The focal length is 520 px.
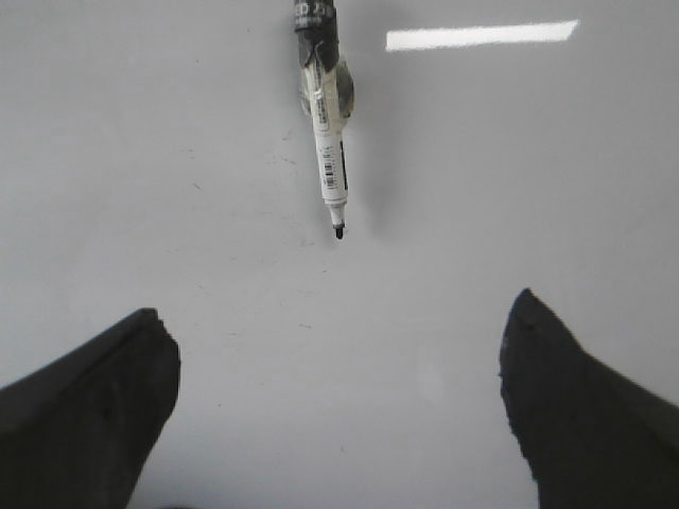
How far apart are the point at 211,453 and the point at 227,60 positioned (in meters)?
0.267

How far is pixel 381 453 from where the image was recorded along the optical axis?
37.0 centimetres

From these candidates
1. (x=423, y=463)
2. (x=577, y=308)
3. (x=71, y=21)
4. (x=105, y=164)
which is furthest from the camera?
(x=423, y=463)

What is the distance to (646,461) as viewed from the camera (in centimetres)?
7.3

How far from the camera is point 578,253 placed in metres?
0.319

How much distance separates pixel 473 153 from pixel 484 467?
226mm

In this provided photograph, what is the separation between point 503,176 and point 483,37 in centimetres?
7.8

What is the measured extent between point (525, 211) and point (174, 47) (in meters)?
0.220

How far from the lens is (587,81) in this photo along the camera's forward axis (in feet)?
0.942

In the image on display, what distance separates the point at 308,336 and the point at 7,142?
0.696 feet

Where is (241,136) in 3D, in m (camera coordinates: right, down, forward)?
(-0.057, -0.054, 0.299)

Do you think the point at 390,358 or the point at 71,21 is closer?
the point at 71,21

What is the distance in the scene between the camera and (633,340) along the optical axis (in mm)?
336

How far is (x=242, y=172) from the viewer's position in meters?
0.305

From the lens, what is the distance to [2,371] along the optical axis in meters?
0.354

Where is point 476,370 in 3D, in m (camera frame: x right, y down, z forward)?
(0.091, 0.093, 0.347)

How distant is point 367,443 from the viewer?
14.46 inches

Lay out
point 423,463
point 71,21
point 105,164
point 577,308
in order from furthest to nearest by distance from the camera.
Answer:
point 423,463 > point 577,308 > point 105,164 > point 71,21

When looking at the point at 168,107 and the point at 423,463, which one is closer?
the point at 168,107

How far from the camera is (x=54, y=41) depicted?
0.934 ft

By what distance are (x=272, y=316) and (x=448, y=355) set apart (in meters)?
0.118

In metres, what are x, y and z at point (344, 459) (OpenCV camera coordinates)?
(0.003, 0.163, 0.372)

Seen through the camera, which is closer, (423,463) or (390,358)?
(390,358)
